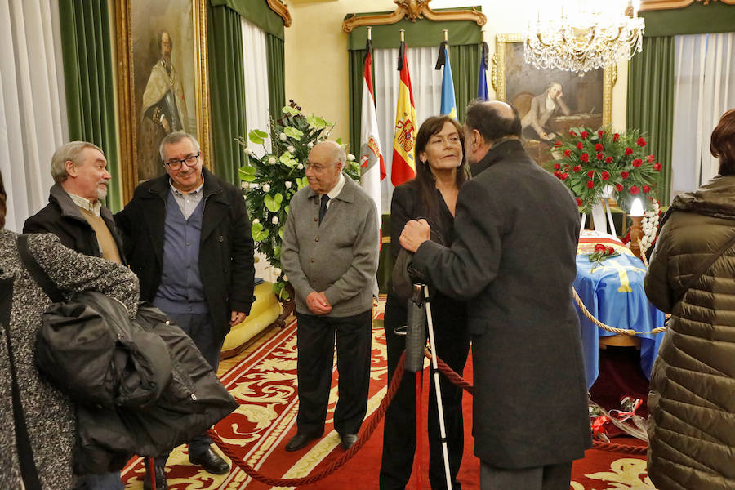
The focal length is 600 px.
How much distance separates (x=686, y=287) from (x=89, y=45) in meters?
4.35

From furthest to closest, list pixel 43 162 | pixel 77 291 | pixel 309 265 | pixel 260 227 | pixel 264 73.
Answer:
pixel 264 73, pixel 260 227, pixel 43 162, pixel 309 265, pixel 77 291

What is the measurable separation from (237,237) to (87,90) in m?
2.08

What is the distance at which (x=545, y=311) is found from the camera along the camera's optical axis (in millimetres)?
2006

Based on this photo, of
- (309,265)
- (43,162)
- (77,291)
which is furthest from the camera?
(43,162)

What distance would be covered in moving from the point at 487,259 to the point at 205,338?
6.03ft

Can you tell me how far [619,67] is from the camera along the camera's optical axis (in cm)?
824

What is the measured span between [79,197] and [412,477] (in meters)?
2.21

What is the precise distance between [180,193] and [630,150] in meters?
4.00

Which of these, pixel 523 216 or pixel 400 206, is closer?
pixel 523 216

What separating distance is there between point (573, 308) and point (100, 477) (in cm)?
175

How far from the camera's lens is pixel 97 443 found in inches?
67.7

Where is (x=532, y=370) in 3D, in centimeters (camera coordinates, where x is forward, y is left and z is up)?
(201, -56, -42)

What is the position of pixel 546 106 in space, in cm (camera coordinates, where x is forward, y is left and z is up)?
(838, -252, 195)

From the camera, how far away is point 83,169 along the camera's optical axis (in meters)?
2.78

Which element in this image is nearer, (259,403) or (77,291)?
(77,291)

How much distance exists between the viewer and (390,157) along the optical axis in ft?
29.4

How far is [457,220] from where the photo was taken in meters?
2.06

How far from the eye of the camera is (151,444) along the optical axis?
1838mm

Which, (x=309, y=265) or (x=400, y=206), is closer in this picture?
(x=400, y=206)

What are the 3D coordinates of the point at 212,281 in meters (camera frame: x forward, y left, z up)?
(3.14, 0.82, -0.19)

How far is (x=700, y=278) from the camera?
2064 millimetres

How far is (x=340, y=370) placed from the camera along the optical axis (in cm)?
360
